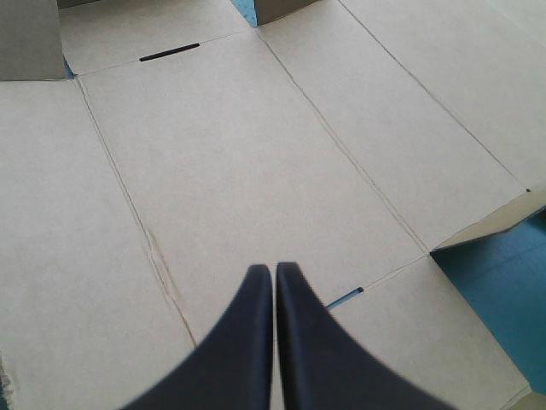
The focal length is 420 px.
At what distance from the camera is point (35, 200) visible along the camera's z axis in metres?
0.33

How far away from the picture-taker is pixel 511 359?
29.7 cm

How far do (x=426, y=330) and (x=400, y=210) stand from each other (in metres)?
0.10

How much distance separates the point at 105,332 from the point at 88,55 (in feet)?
0.87

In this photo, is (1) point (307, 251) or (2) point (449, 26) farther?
(2) point (449, 26)

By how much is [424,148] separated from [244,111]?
0.17 metres

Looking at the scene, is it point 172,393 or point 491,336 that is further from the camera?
point 491,336

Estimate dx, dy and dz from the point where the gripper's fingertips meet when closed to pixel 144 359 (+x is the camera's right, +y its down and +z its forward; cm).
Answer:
(-8.3, 8.3, 15.9)

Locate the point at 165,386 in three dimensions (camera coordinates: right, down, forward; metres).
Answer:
(-0.016, 0.031, 0.065)

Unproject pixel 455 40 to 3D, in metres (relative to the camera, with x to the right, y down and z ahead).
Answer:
(0.207, -0.160, 0.477)

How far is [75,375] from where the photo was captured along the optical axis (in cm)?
27.0

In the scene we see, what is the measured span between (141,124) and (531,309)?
345 millimetres

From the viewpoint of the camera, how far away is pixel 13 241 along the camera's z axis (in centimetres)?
31.0

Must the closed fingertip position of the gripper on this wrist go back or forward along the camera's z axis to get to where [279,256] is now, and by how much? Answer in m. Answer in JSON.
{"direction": "forward", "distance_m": 0.202}

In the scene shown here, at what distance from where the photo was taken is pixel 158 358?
28.0 centimetres

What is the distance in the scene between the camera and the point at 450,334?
30.3 cm

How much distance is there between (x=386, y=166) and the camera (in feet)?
1.23

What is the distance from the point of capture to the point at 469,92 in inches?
17.15

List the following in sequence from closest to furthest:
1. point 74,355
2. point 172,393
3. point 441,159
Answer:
point 172,393, point 74,355, point 441,159

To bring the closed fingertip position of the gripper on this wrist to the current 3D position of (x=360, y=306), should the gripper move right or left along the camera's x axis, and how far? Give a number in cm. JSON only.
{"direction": "right", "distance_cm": 6.4}

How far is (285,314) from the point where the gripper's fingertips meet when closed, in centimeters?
3.0

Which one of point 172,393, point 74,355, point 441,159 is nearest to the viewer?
point 172,393

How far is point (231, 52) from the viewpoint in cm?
43.2

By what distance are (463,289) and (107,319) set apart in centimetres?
25.7

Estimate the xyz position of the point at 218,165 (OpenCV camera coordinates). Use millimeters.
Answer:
(-43, -16, 360)

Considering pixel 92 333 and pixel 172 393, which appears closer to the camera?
pixel 172 393

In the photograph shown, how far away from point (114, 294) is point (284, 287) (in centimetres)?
23.1
